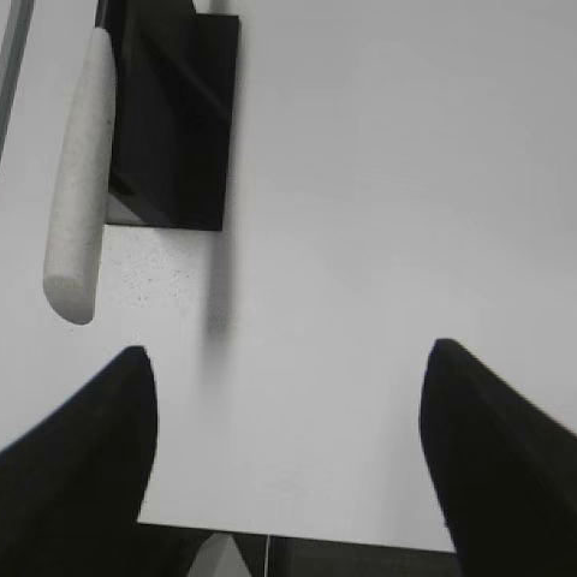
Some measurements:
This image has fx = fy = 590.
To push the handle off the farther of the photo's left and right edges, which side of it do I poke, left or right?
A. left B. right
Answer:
A
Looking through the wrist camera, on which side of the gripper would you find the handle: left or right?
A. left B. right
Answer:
A
